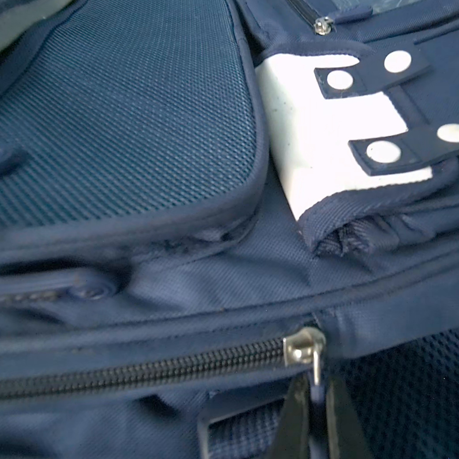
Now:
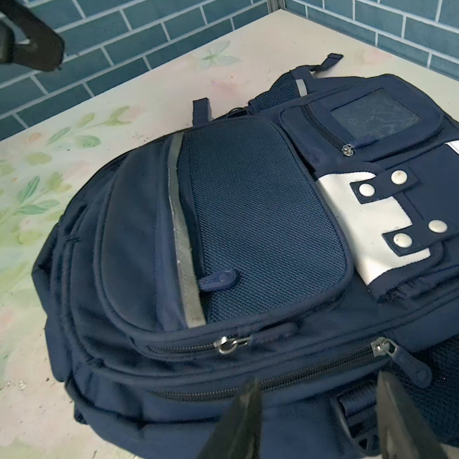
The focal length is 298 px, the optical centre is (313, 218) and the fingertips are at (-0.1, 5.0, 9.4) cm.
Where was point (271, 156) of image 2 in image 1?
[198, 21]
